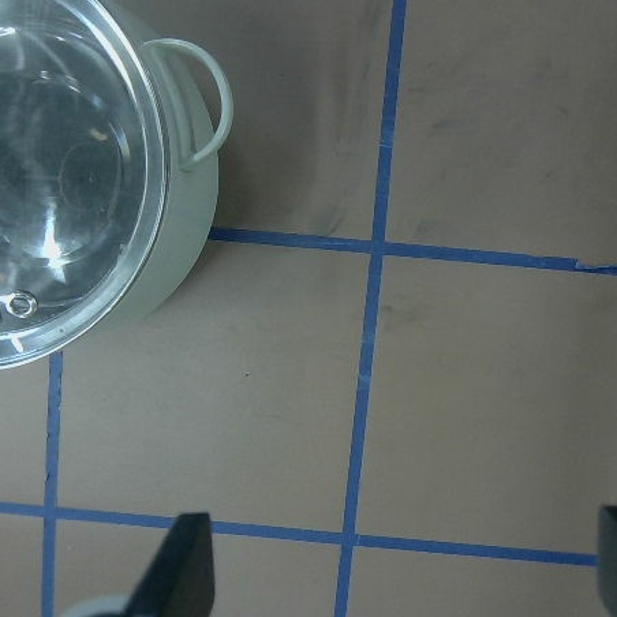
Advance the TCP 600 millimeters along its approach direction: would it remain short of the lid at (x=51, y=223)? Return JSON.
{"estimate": false}
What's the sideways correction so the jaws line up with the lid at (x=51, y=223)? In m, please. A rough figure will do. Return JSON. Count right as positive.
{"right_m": -0.21}
